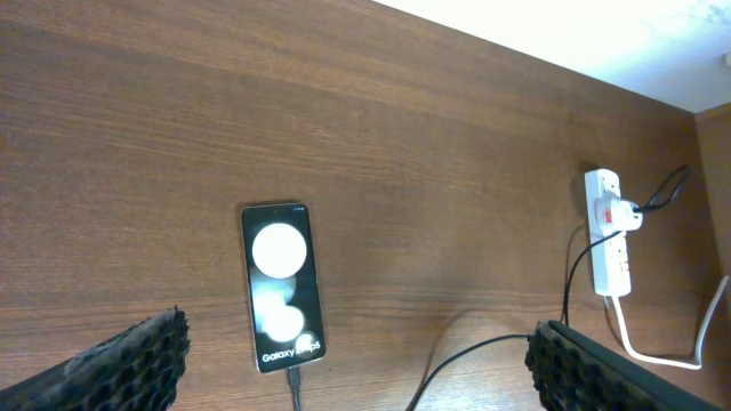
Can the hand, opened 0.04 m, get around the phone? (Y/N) N
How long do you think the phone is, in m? 0.166
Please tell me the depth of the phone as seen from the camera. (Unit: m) 0.380
